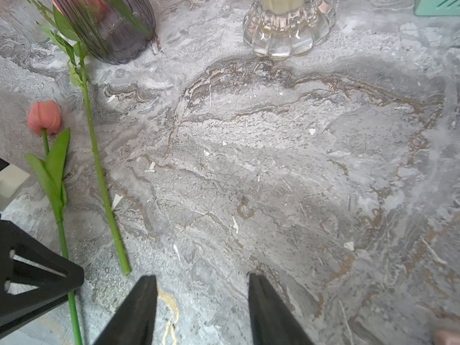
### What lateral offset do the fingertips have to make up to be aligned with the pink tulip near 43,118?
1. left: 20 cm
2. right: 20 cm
1

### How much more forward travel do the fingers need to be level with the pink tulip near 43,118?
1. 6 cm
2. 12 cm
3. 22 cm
3

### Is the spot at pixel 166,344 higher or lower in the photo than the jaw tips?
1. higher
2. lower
2

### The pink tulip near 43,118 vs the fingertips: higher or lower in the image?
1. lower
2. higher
2

